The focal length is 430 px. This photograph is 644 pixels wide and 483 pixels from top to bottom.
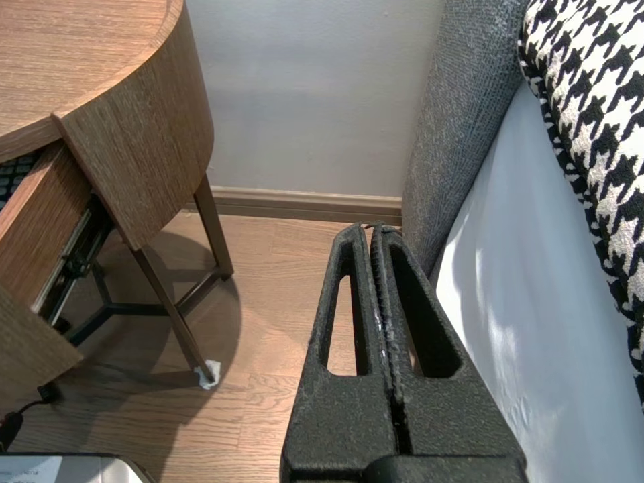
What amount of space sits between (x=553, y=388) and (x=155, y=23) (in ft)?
1.25

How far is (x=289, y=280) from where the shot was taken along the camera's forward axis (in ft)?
3.35

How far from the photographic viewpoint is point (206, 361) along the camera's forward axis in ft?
2.91

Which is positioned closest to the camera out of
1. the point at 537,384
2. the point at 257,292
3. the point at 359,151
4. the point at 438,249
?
the point at 537,384

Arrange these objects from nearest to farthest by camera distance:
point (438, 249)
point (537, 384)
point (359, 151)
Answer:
point (537, 384) → point (438, 249) → point (359, 151)

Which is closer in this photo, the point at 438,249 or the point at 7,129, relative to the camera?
the point at 7,129

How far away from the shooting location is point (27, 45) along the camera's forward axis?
1.077ft

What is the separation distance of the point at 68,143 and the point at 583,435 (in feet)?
1.14

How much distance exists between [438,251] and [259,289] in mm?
580

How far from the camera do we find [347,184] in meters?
0.85

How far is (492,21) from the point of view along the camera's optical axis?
0.942 ft

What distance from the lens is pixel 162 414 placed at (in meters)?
0.82

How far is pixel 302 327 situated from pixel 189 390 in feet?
0.85

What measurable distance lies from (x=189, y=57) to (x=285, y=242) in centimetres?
73.5

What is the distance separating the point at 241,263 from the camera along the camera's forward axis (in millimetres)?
1050

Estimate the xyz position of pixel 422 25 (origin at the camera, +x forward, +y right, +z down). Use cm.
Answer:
(56.6, 13.2, -28.3)

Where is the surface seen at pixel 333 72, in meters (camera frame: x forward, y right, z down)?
(0.652, 0.017, -0.254)

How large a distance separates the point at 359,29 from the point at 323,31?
51mm

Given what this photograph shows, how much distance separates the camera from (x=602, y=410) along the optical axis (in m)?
0.20

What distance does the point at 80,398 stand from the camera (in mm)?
836

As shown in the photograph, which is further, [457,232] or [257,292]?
[257,292]

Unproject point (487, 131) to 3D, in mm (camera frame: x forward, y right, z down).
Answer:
(342, 130, -87)
